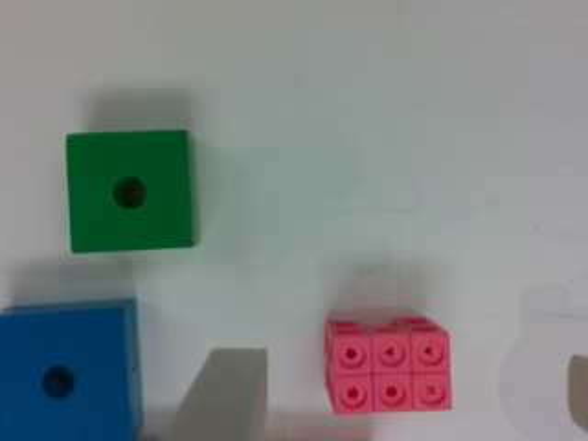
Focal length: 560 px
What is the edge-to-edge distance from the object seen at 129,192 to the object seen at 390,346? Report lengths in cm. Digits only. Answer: 10.1
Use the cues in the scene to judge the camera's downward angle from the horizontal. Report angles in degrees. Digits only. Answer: 87
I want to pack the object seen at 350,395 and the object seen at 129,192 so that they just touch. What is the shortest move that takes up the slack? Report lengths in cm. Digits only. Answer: 9.5
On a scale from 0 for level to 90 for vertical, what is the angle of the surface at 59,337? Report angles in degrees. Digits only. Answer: 3
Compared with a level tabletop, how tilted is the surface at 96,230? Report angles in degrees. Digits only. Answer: 1
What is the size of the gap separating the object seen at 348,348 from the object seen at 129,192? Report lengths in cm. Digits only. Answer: 8.3
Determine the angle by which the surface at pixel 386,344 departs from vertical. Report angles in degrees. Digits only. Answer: 78
